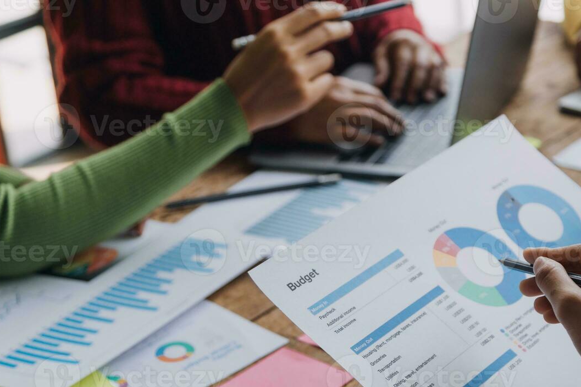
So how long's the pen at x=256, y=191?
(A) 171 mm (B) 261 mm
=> (A) 171 mm
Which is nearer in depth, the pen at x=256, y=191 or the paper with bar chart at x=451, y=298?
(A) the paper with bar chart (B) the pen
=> (A) the paper with bar chart
